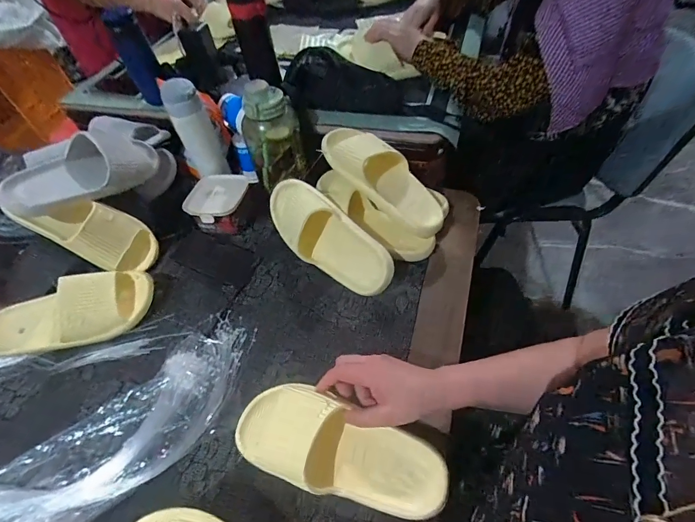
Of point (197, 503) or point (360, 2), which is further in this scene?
point (360, 2)

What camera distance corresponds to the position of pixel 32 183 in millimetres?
585

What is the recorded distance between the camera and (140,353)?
0.557m

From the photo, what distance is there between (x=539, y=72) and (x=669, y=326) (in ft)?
1.814

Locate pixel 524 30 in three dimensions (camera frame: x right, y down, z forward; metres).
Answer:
(0.412, -0.538, 0.846)

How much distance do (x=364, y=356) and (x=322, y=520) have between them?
0.597ft

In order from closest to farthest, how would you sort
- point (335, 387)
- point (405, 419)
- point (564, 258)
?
point (405, 419)
point (335, 387)
point (564, 258)

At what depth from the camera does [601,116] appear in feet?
2.492

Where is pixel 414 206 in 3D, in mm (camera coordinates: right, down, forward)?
(116, -94, 623)

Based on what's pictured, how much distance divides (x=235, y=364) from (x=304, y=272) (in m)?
0.185

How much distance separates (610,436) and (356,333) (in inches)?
13.51

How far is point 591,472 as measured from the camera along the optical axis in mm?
239

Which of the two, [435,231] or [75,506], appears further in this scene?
[435,231]

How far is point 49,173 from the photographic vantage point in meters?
0.611

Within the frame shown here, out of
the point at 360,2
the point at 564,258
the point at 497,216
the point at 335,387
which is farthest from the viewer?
the point at 564,258

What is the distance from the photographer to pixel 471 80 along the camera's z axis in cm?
70.2

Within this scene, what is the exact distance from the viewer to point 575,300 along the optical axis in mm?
1313

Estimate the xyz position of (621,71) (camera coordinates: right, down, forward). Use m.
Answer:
(0.518, -0.358, 0.687)

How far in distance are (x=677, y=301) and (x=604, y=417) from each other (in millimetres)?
104

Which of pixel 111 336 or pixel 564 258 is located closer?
pixel 111 336

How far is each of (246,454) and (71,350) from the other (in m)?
0.352

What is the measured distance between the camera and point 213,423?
0.477m

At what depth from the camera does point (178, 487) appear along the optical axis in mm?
434
